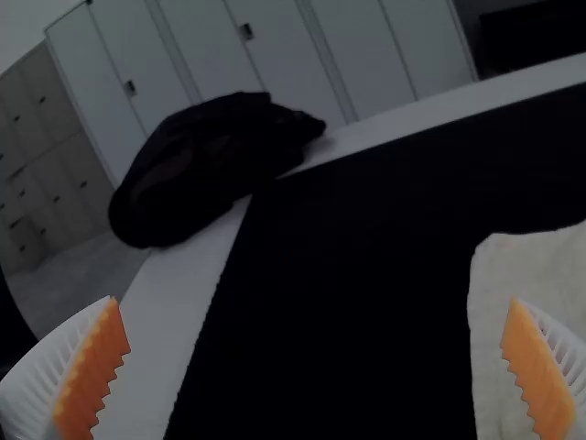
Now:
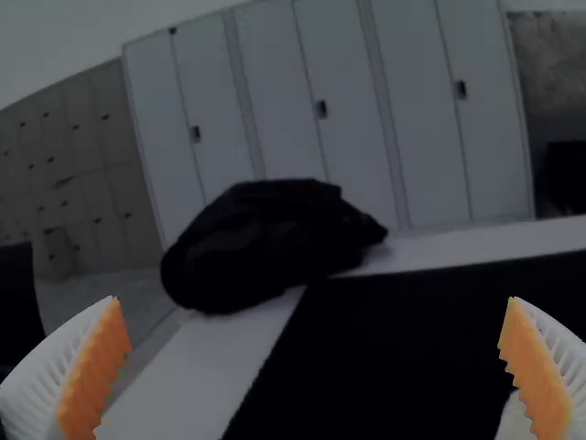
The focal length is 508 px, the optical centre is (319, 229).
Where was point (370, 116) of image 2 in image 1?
[294, 26]
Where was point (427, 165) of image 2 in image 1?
[361, 59]
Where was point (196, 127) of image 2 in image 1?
[129, 82]
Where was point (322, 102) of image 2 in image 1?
[246, 25]
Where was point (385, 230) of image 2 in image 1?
[323, 123]
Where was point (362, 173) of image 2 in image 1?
[298, 82]
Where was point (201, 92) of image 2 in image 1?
[126, 46]
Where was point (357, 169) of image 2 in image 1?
[293, 78]
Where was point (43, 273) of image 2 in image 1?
[20, 267]
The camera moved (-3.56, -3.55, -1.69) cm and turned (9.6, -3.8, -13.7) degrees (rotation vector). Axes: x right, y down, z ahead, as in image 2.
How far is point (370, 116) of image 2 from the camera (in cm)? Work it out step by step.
Same point in image 1: (294, 26)
Lens distortion: too large to triangulate
Estimated depth ≈ 328.2 cm
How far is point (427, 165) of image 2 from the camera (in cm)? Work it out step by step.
Same point in image 1: (361, 59)
Lens distortion: too large to triangulate
Estimated depth ≈ 332.6 cm
